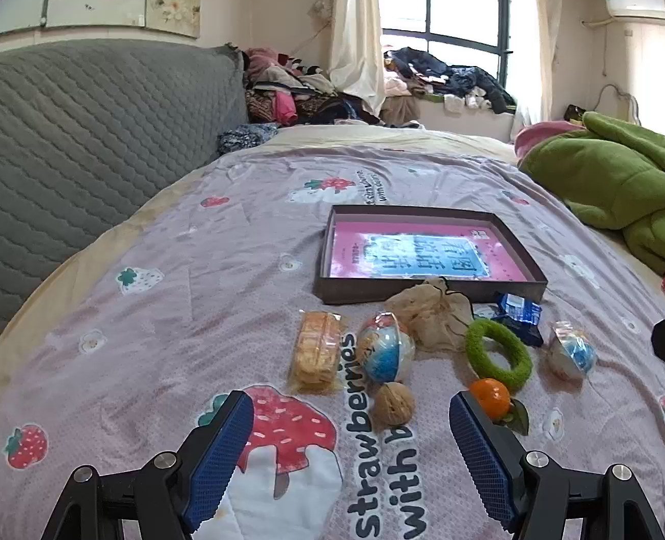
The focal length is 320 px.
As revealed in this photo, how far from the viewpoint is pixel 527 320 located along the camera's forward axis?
0.290 m

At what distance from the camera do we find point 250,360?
0.287 meters

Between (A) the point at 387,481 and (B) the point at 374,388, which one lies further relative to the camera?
(B) the point at 374,388

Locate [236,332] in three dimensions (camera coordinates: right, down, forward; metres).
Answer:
(-0.102, 0.064, 0.319)

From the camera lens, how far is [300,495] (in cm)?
17.7

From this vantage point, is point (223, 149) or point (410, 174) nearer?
point (410, 174)

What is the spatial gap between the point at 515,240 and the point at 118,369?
572 mm

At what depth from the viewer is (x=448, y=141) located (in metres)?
1.324

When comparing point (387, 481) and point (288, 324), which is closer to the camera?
point (387, 481)

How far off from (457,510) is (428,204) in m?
0.567

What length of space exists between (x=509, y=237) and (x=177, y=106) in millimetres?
1138

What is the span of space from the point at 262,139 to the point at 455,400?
141.9 cm

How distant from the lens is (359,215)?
0.548m

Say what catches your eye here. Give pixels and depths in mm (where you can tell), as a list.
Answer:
- mesh pouch [431,313]
- green ring [497,352]
- orange [489,396]: 208 mm
- biscuit pack [315,352]: 273 mm
- grey quilted headboard [52,165]
- blue packet [521,316]: 298 mm

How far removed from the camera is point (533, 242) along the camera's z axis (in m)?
0.500

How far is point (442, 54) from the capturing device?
269.4cm

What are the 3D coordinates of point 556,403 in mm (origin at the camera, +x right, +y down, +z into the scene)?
(203, 114, 214)

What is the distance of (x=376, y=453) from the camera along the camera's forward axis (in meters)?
0.203
